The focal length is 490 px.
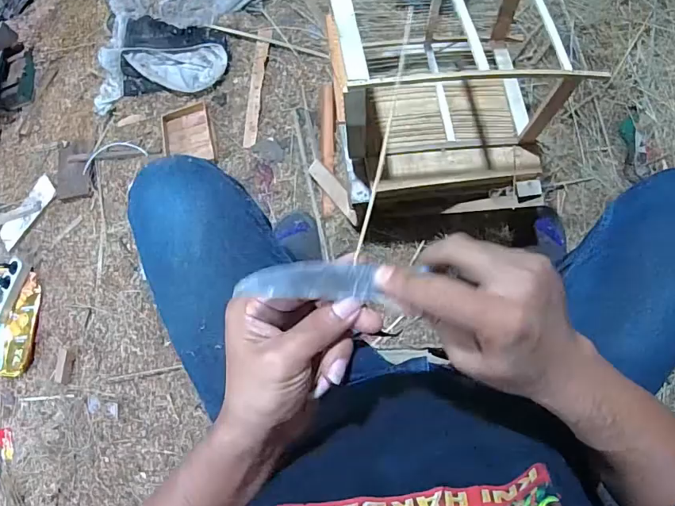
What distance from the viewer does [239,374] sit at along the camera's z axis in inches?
11.62

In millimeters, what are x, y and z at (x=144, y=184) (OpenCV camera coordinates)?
(-218, -81, 525)

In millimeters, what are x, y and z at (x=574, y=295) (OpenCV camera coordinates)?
(259, 41, 488)

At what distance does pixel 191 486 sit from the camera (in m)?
0.31

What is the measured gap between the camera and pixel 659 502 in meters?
0.28

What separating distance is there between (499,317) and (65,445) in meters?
1.09

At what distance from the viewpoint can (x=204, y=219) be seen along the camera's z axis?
505 millimetres

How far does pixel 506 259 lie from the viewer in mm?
277

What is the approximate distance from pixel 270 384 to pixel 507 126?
0.66 m

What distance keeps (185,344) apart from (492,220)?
63.3 centimetres

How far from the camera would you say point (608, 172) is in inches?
38.04

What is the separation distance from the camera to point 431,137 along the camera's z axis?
30.04 inches

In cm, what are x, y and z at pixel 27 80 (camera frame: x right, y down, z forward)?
(-84.7, -50.4, 110.3)

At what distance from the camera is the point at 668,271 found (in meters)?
0.42

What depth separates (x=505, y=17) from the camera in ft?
2.47
